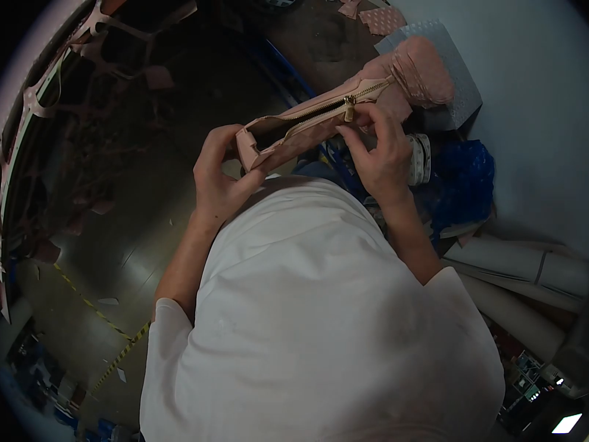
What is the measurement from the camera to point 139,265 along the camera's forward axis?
133.0 cm

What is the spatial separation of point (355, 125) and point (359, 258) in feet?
0.568

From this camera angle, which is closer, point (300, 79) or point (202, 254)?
point (202, 254)

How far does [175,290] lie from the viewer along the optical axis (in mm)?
294

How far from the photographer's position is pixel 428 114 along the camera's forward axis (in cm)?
72.6

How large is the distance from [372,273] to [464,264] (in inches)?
48.09

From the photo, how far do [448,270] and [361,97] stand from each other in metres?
0.276

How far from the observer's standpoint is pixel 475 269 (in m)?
0.975

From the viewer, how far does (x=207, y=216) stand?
28.6 centimetres

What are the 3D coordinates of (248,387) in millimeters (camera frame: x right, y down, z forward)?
(-35, 118, 128)

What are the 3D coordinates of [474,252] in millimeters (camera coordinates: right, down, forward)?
(1020, 170, 977)

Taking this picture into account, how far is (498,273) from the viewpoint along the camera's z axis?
0.902m

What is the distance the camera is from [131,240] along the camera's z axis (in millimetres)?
1242

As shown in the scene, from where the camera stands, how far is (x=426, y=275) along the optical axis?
31.3 centimetres

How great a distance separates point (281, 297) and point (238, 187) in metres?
0.152

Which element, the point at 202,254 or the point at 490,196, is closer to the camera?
the point at 202,254

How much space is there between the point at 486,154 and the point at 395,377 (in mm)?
938

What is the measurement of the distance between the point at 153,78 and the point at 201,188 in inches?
25.38

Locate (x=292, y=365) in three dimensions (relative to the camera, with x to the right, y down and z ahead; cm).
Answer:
(-0.3, 10.0, 13.4)

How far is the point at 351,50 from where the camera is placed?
0.664 m
